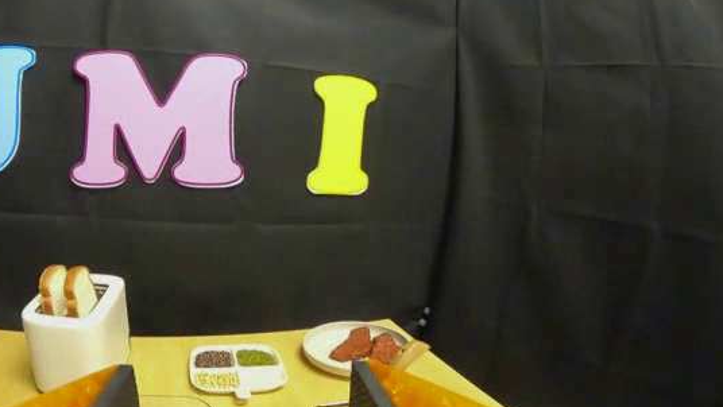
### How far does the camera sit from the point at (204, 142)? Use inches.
32.6

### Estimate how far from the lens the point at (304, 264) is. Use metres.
0.995

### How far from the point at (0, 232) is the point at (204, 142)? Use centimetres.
48.2

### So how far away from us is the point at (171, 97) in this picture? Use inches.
30.7

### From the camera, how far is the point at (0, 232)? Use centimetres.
62.8

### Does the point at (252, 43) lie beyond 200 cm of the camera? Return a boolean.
False

